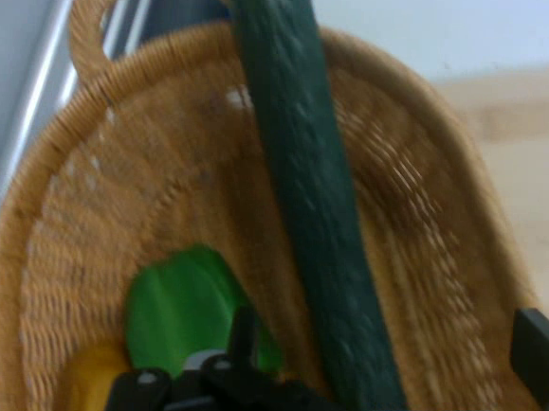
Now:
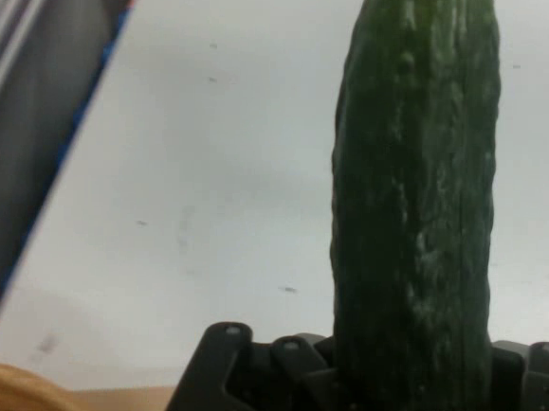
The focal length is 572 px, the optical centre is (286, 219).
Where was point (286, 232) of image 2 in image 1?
out of view
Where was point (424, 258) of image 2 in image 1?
moved
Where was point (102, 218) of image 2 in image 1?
out of view
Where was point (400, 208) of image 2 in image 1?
moved
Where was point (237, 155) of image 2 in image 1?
out of view
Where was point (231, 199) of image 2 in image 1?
out of view
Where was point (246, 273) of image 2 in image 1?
out of view
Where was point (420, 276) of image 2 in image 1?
moved
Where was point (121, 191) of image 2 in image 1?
out of view
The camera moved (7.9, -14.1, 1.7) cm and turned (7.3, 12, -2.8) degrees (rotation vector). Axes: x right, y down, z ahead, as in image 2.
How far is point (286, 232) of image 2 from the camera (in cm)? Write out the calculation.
Same point in image 1: out of view, so can't triangulate
Depth by eye: about 41.9 cm
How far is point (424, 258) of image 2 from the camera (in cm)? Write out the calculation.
Same point in image 1: it moved, so can't triangulate
Depth by eye: about 10.9 cm
